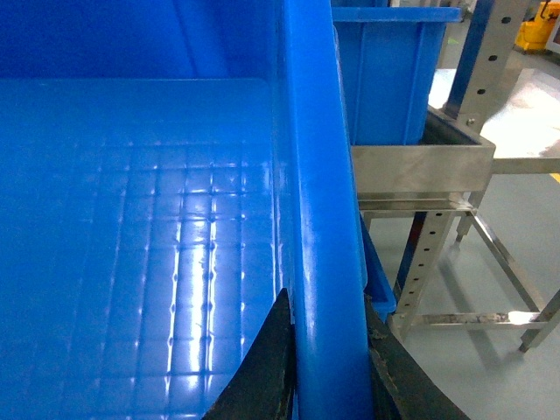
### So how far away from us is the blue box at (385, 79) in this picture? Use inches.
16.5 in.

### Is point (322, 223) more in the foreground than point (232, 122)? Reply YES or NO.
YES.

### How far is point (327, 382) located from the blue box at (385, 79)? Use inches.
16.4 in.

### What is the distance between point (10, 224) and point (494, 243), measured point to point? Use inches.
56.8 in.

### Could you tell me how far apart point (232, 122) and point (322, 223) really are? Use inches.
8.5 in.

